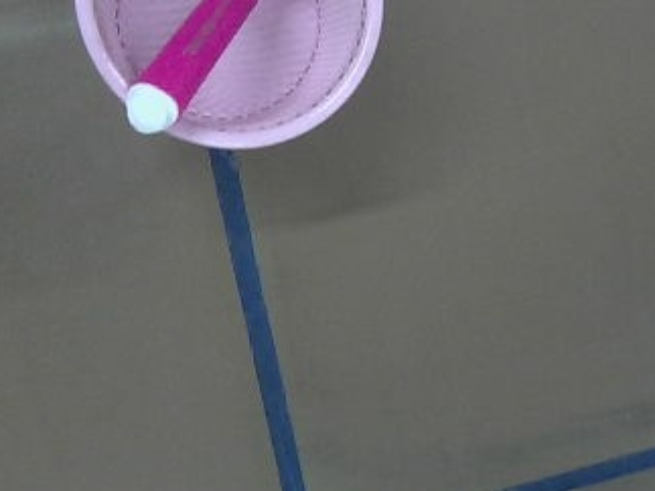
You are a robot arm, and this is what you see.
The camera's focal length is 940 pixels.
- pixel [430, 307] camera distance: 41.0 centimetres.
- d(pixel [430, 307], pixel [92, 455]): 15.4 centimetres.
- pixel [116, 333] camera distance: 39.2 centimetres.
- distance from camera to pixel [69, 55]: 37.1 centimetres.
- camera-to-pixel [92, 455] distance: 40.0 centimetres.
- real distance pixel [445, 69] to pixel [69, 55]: 15.0 centimetres.
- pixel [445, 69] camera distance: 39.3 centimetres.
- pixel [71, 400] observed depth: 39.4 centimetres.
